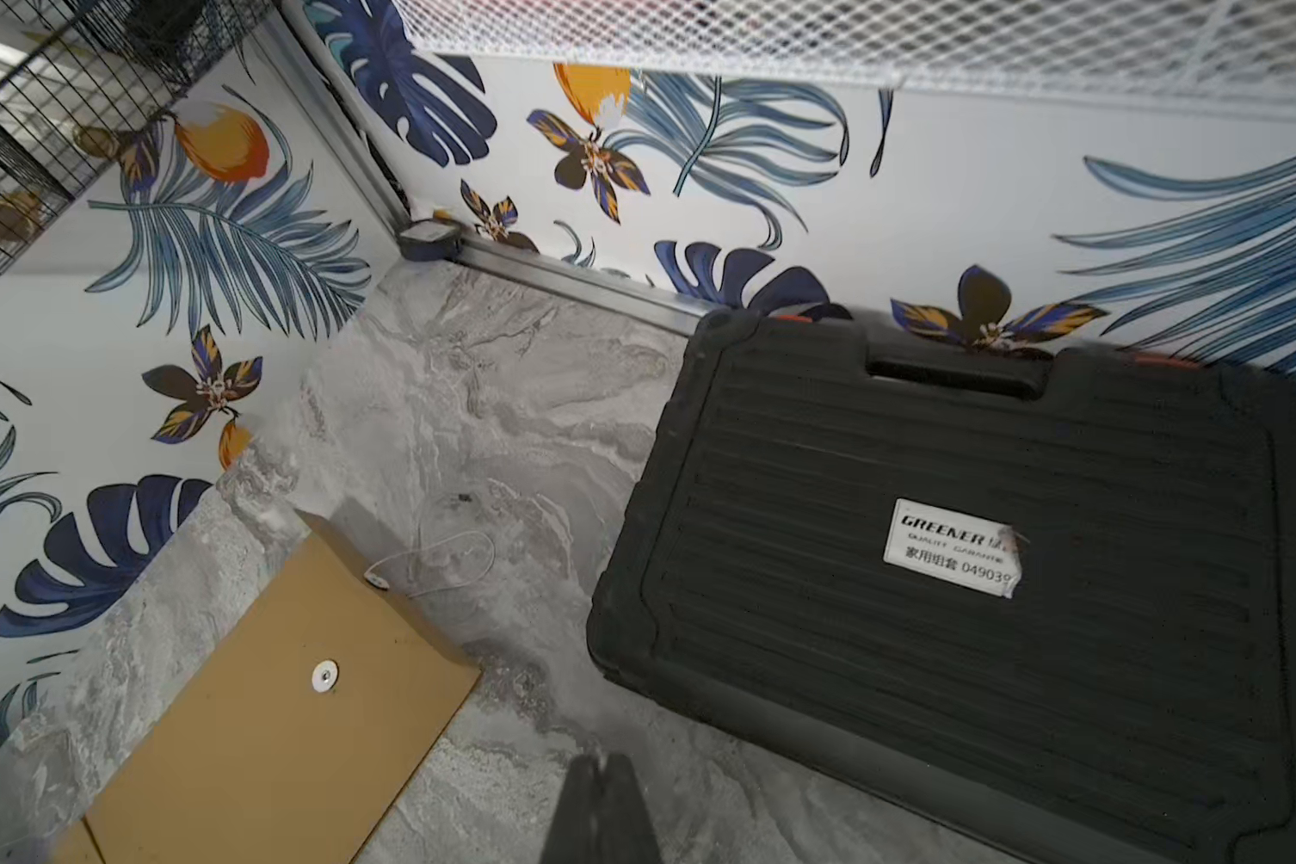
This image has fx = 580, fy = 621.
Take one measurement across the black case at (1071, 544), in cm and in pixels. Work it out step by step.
Physical size: about 28.0 cm
Opposite edges: (962, 830), (1141, 361)
Apparent size = sqrt((1141 - 962)^2 + (830 - 361)^2) = 502 px
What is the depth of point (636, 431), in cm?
52.8
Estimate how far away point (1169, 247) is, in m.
0.324
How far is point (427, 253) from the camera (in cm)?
71.5
